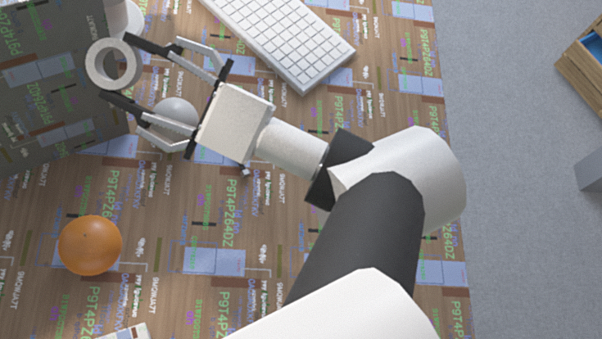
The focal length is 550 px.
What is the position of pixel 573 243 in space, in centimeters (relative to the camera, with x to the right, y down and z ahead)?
(92.6, 25.1, 183.5)

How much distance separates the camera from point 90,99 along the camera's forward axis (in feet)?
2.190

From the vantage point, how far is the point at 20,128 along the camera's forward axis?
649 mm

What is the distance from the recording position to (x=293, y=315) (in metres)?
0.276

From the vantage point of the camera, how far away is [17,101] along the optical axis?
1.988 ft

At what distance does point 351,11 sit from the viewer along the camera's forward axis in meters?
0.954

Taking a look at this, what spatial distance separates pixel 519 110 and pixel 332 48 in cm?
138.2

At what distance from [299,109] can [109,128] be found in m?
0.280

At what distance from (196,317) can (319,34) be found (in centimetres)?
48.5

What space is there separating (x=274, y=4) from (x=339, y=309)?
2.384 ft

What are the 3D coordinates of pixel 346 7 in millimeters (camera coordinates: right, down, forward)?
(81, -284, 956)

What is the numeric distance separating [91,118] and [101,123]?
0.071 ft

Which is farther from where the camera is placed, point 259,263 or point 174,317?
point 259,263

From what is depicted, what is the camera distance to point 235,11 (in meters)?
0.890

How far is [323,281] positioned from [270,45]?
2.003 ft

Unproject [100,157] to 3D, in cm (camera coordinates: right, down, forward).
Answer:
(-27.7, -1.6, 75.8)

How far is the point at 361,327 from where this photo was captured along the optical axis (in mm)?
261

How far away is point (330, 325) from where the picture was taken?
0.262 metres

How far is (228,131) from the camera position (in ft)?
1.682
